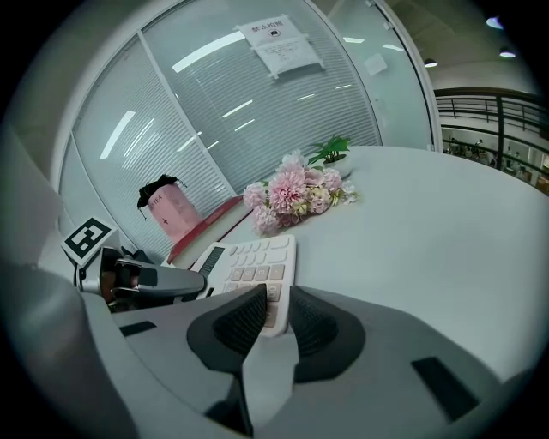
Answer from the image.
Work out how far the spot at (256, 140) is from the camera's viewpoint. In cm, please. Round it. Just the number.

67

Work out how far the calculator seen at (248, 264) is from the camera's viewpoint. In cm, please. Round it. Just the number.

15

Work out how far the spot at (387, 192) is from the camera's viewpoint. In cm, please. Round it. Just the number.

16

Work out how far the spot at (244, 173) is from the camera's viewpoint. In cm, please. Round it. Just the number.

75

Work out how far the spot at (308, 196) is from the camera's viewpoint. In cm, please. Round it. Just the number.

19

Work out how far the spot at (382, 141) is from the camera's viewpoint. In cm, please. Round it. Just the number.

72

